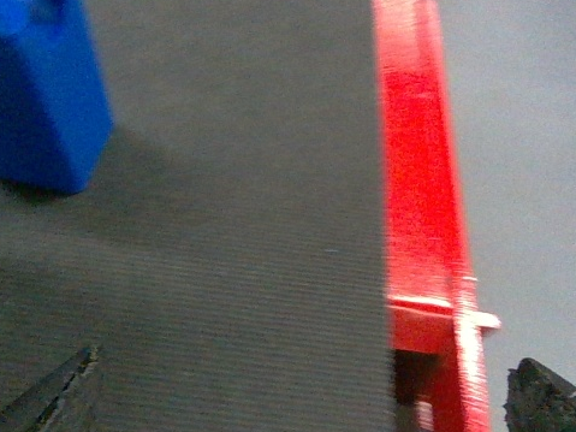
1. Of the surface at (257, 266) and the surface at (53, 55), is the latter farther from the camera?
no
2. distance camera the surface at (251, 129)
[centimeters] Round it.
around 25 centimeters
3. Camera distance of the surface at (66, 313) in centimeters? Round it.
around 18 centimeters
